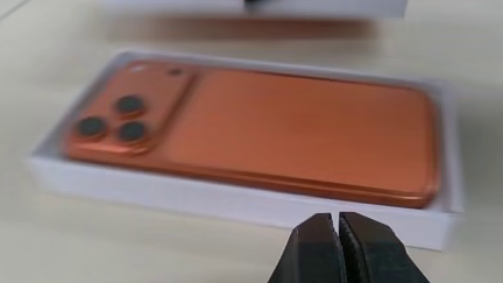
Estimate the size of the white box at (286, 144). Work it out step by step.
True size ≈ 17.9 cm
Edges: (66, 113), (460, 170)
Size in pixels = √((460 - 66)² + (170 - 113)²) = 398 px
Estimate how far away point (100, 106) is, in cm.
20.7
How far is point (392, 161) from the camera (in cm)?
18.9
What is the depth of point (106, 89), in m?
0.218
